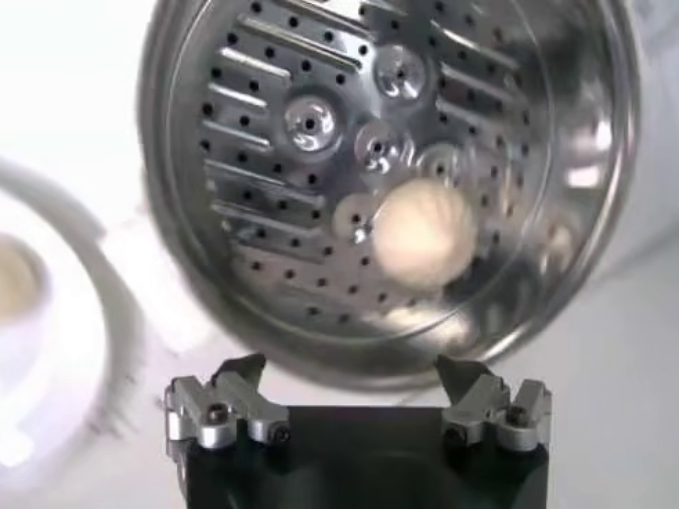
(1) What depth would a depth sensor at the camera report for pixel (335, 96) in centimeters?
Solution: 31.4 centimeters
(2) What's the camera depth reading for the perforated basket floor located at (339, 166) in centimeters?
Solution: 32.3 centimeters
(3) i need the depth for pixel (678, 36)
Report lengths in centimeters.
Solution: 55.2 centimeters
(4) Between pixel (562, 103) and pixel (614, 379), what's closest to the camera?
Solution: Pixel (562, 103)
(5) From where this photo was taken, how far away is pixel (122, 296) in centimeters?
Solution: 43.4 centimeters
(6) Work out whether pixel (172, 331) or pixel (486, 116) is the more distant one.
Solution: Pixel (172, 331)
(7) Could you work out the distance between pixel (172, 331) and pixel (678, 36) in centimeters?
Solution: 67.9 centimeters
